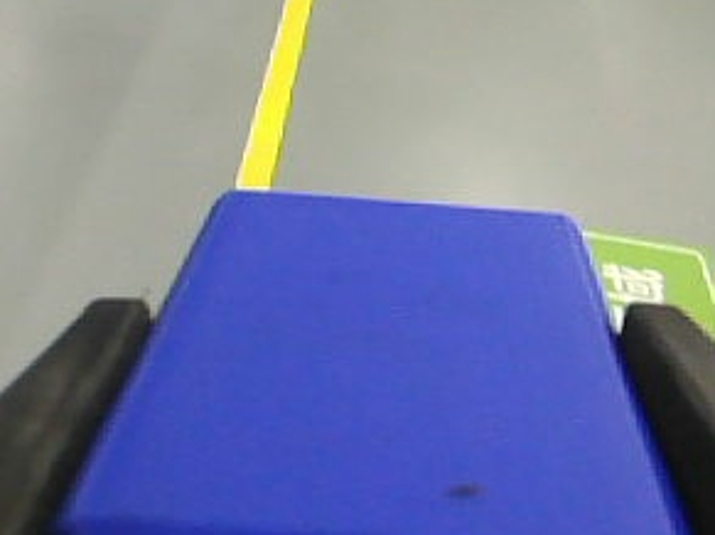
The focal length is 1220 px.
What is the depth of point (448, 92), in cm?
237.9
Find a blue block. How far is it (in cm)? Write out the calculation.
Location: (372, 494)
Edge pixels: (92, 455), (652, 455)
Apparent span = 652 - 92 = 560 px
Real span ~ 4.3 cm
Depth = focal length * real span / apparent span = 1220 * 4.3 / 560 = 9.4 cm
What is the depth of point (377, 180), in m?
2.060
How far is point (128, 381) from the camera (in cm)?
10.0
